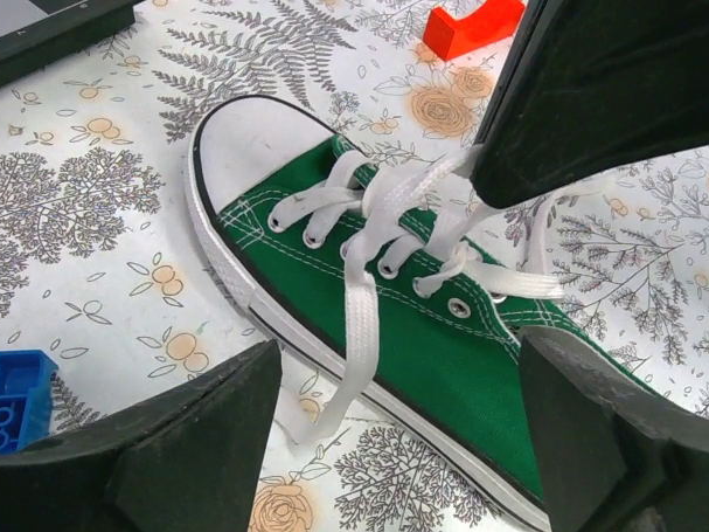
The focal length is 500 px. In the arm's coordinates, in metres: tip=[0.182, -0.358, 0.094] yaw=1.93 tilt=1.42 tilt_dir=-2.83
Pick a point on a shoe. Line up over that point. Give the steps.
Shoe: at (353, 271)
Where the gripper would land: (352, 424)
Error right in the image ≈ -0.018 m
Error up in the image ≈ 0.013 m
Image right, in the arm's axes = (cos(yaw), sin(yaw)) = (cos(1.93), sin(1.93)) = (-0.352, 0.936)
Image up, in the arm's axes = (-sin(yaw), cos(yaw)) = (-0.936, -0.352)
Move = error right * image right + error up * image up = -0.018 * (-0.352, 0.936) + 0.013 * (-0.936, -0.352) = (-0.006, -0.021) m
Goal = tip + move = (0.182, -0.358) + (-0.006, -0.021) = (0.176, -0.379) m
Distance to move = sqrt((-0.006)^2 + (-0.021)^2) = 0.022 m
Lined up before the move (within 0.02 m)? 0.022 >= 0.02, so no
